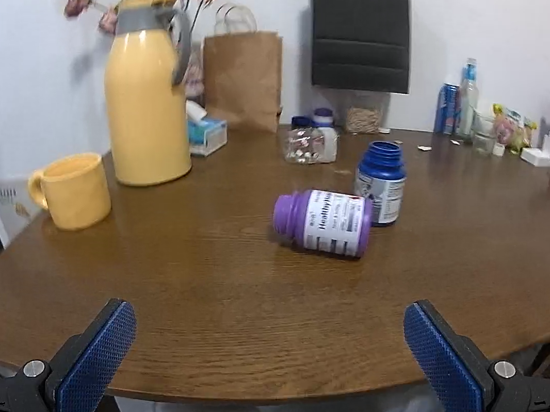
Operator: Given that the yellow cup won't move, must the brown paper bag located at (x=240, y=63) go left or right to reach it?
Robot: Left
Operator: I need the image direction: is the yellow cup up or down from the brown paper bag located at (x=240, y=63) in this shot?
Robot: Down
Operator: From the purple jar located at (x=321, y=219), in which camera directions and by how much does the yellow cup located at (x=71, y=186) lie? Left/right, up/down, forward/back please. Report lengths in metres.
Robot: Left 0.301 metres, up 0.038 metres, forward 0.039 metres
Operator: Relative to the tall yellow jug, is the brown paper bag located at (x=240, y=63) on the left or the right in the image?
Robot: Right
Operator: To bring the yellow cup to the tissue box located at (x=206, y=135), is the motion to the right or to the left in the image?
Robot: Right
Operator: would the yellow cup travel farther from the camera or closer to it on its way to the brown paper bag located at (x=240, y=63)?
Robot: Farther
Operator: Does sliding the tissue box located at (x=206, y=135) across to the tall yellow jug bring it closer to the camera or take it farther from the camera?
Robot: Closer
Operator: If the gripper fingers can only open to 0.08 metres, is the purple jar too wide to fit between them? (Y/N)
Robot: N
